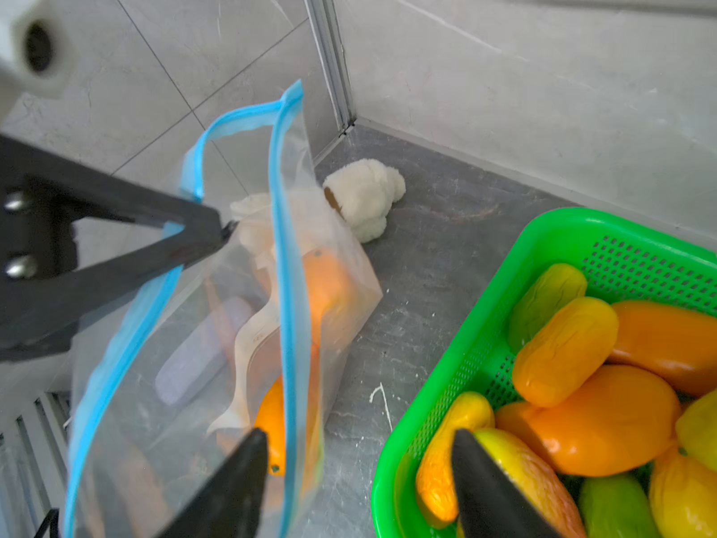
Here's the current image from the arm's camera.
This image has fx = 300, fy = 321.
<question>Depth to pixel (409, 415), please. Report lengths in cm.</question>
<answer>Pixel (409, 415) is at a depth of 26.4 cm.</answer>
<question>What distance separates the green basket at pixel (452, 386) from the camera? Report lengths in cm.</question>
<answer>The range from the camera to the green basket at pixel (452, 386) is 29.7 cm.</answer>
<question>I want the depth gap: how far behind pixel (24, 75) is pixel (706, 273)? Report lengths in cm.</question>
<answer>The range offset of pixel (706, 273) beyond pixel (24, 75) is 13.6 cm.</answer>
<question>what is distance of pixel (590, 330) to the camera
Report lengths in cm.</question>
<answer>Relative to the camera, pixel (590, 330) sits at a depth of 26.9 cm.</answer>
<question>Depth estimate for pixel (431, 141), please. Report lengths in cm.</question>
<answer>The depth of pixel (431, 141) is 58.2 cm.</answer>
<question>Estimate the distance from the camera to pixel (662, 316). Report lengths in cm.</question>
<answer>By my estimate, pixel (662, 316) is 28.9 cm from the camera.</answer>
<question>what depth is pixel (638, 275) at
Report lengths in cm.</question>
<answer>By my estimate, pixel (638, 275) is 30.8 cm from the camera.</answer>
